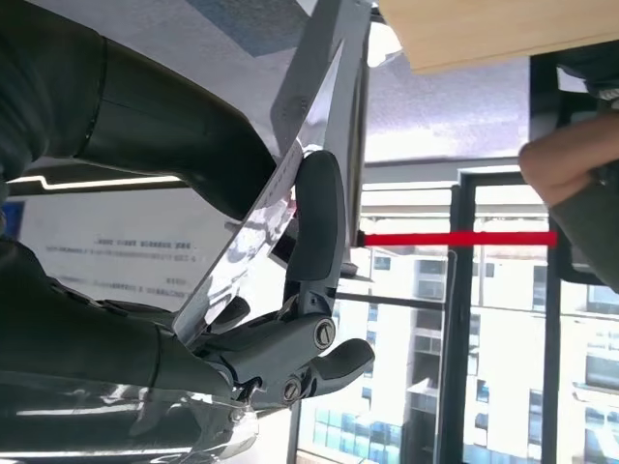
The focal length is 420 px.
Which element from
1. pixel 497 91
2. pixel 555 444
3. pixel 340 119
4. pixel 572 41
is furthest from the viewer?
pixel 555 444

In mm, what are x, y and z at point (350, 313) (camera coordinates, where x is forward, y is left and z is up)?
(3767, -367, -738)

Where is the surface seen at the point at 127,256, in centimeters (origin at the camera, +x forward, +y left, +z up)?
(368.7, 164.8, -22.3)

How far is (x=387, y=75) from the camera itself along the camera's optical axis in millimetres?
2074

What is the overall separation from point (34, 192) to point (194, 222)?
8.566 ft

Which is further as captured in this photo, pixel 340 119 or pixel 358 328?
pixel 358 328

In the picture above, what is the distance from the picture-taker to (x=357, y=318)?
372.8 cm

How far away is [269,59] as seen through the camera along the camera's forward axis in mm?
2004

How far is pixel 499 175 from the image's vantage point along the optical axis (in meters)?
3.30

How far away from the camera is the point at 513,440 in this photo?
297.0 cm

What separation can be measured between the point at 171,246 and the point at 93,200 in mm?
1264

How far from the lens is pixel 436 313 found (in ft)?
11.19

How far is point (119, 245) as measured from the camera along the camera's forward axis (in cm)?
376.2

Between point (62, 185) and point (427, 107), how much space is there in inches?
154.95

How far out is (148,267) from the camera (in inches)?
139.32

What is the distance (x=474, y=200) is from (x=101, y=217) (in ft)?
11.12

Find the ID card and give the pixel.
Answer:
(271, 217)

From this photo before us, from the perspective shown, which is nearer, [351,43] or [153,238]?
[351,43]
